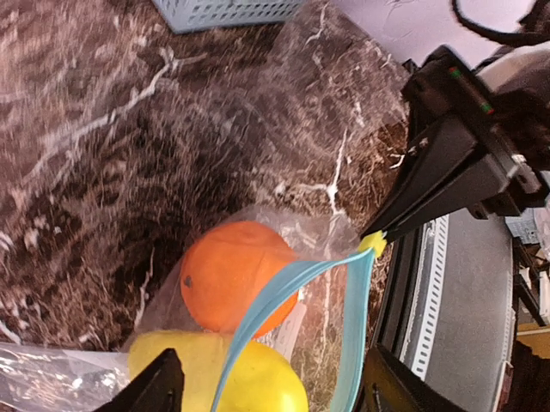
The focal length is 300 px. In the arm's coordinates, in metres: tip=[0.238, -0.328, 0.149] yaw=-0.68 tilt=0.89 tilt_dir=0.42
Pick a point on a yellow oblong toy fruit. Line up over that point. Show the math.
Yellow oblong toy fruit: pixel (264, 384)
Spot straight below the gripper: (210, 342)
Offset right in the picture ~ 0.015 m
Offset up in the picture ~ -0.017 m
Picture right, in the arm's axes = (cos(yaw), sin(yaw)) = (cos(-0.68), sin(-0.68)) = (0.778, -0.629)
Picture up, in the arm's axes = (-sin(yaw), cos(yaw)) = (0.629, 0.778)
Move = offset right * picture right + offset up * picture up = 0.015 * (0.778, -0.629) + (-0.017) * (0.629, 0.778) = (0.001, -0.023) m
New position = tip + move = (0.238, -0.328) + (0.001, -0.023) = (0.239, -0.351) m
Distance to move = sqrt(0.001**2 + (-0.023)**2) = 0.023 m
Lined up before moving (within 0.02 m)? 0.023 >= 0.02, so no
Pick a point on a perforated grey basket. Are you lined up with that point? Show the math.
Perforated grey basket: pixel (184, 15)
Spot straight below the gripper: (210, 342)
Offset right in the picture ~ -0.044 m
Offset up in the picture ~ 0.296 m
Picture right, in the arm's axes = (cos(yaw), sin(yaw)) = (cos(-0.68), sin(-0.68)) = (0.778, -0.629)
Picture up, in the arm's axes = (-sin(yaw), cos(yaw)) = (0.629, 0.778)
Move = offset right * picture right + offset up * picture up = -0.044 * (0.778, -0.629) + 0.296 * (0.629, 0.778) = (0.152, 0.258) m
New position = tip + move = (0.238, -0.328) + (0.152, 0.258) = (0.390, -0.070) m
Distance to move = sqrt(0.152**2 + 0.258**2) = 0.299 m
Lined up (within 0.02 m)? 0.299 >= 0.02, so no
